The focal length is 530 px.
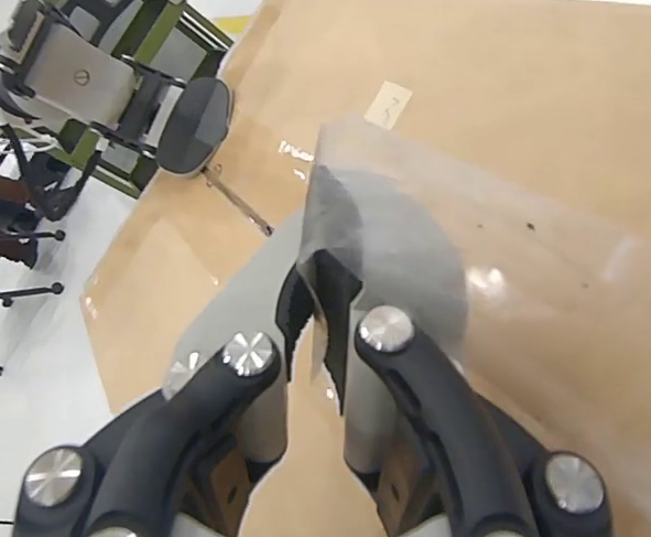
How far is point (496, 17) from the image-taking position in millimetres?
174

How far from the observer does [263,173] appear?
24.8 cm

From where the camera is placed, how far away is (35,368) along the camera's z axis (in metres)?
2.24

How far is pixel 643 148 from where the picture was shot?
0.13m

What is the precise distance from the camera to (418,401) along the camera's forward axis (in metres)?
0.08

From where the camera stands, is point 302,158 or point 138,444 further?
point 302,158

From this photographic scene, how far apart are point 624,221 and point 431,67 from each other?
0.10 metres

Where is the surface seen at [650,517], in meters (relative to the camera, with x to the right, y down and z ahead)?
(0.065, 0.050, 0.107)

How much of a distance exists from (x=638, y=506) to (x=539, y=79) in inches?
4.58

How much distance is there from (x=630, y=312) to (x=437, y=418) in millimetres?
68

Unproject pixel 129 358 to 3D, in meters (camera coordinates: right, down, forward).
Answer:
(-0.102, 0.046, 0.279)

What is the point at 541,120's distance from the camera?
0.495ft

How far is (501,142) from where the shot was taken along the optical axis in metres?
0.16

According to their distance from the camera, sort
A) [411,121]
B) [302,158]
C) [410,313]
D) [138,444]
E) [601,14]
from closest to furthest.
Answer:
1. [138,444]
2. [410,313]
3. [601,14]
4. [411,121]
5. [302,158]

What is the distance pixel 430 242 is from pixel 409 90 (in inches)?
4.59

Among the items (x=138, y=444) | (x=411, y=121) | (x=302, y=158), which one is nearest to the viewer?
(x=138, y=444)

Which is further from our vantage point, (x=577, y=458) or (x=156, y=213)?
(x=156, y=213)

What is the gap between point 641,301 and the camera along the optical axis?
116 mm

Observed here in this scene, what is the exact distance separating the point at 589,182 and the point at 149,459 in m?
0.12

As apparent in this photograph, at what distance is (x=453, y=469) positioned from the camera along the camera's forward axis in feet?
0.23

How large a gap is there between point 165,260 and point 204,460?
0.22 metres

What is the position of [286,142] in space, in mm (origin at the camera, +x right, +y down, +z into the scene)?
(-19, -58, 242)

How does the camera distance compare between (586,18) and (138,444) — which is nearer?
(138,444)
